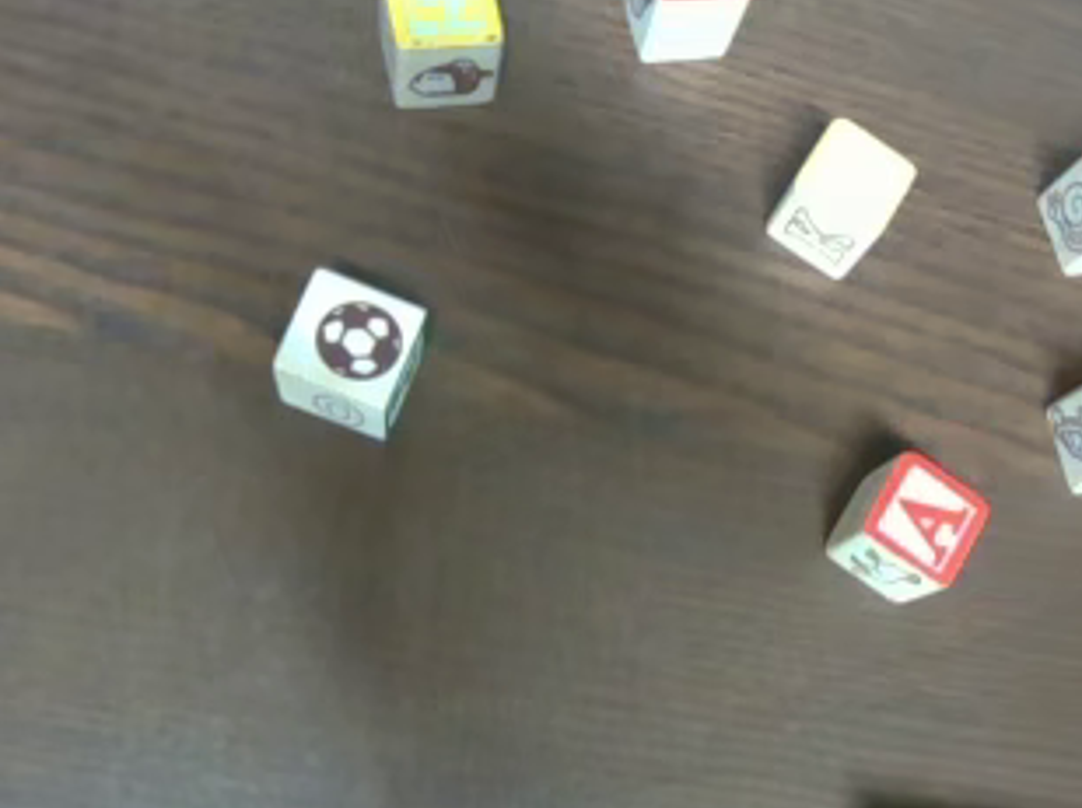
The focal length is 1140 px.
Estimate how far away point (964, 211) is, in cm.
37.8
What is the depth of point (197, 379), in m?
0.31
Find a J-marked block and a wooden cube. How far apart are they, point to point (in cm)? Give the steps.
J-marked block: pixel (915, 515), depth ≈ 31.7 cm
Wooden cube: pixel (828, 218), depth ≈ 33.9 cm
Offset across the image ≈ 9.2 cm
Depth offset = 33.9 − 31.7 = 2.2 cm
Straight-line distance = √(offset across the image² + depth offset²) = √(9.2² + 2.2²) = 9.5 cm
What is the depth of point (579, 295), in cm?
33.9
